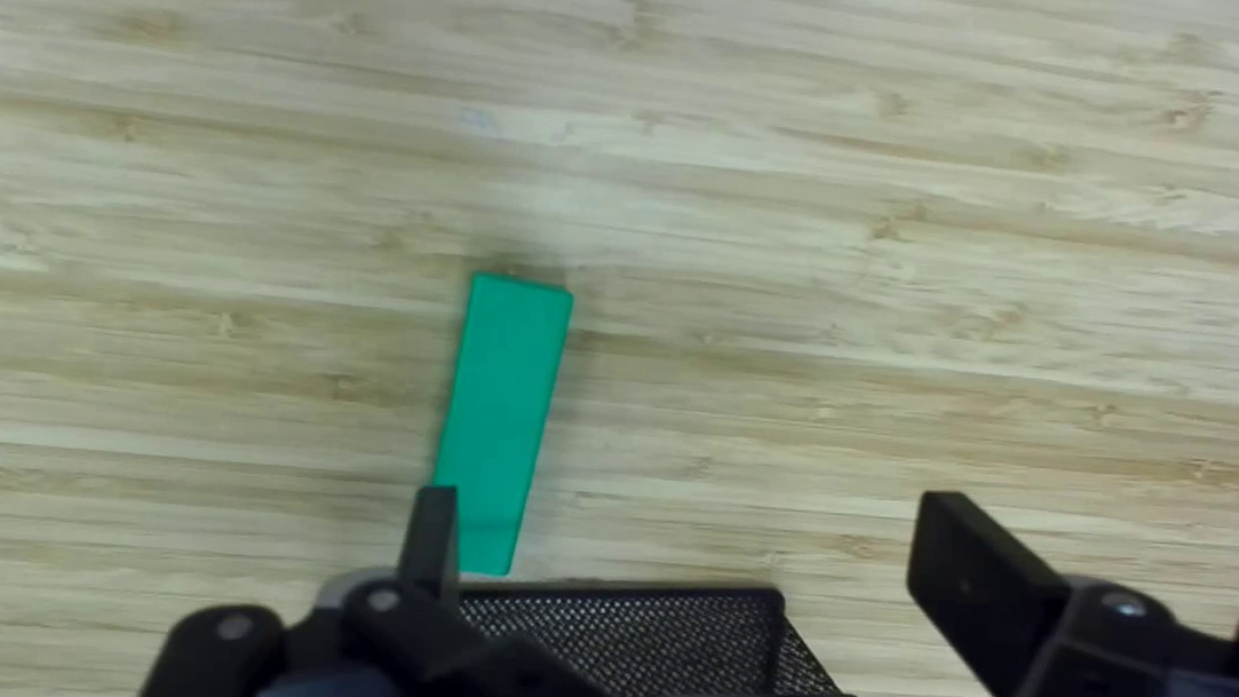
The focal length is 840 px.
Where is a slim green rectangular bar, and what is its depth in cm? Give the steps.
Location: (516, 322)
Edge pixels: (466, 570), (524, 282)
Apparent span = √((524 − 466)² + (570 − 282)²) = 294 px
Real span ≈ 8.8 cm
Depth = focal length × real span / apparent span = 840 × 8.8 / 294 = 25.1 cm
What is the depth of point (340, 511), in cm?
26.3
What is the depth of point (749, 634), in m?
0.288
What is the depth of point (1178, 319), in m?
0.278
